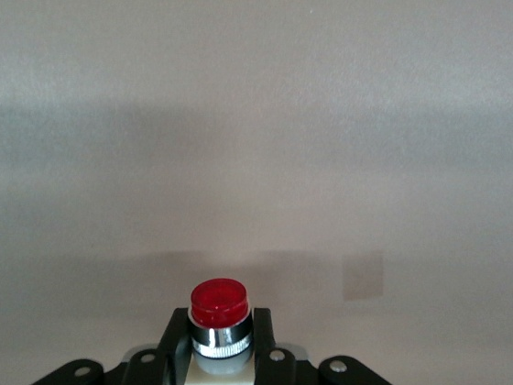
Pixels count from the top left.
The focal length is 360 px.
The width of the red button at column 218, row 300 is 0.022 meters.
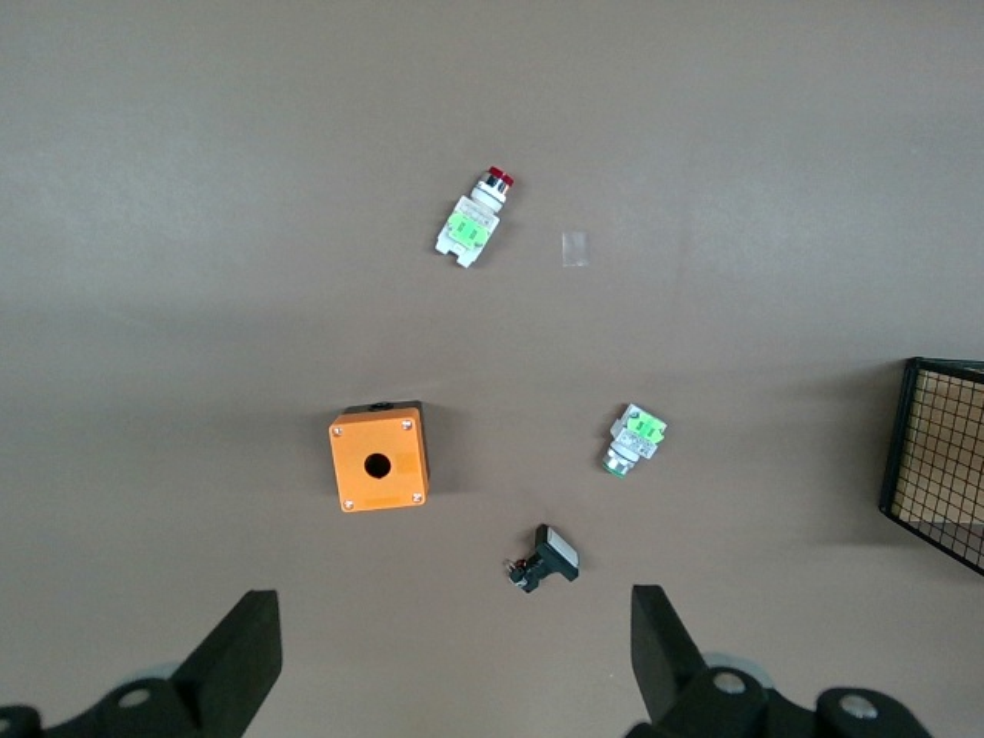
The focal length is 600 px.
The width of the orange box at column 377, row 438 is 0.075 meters.
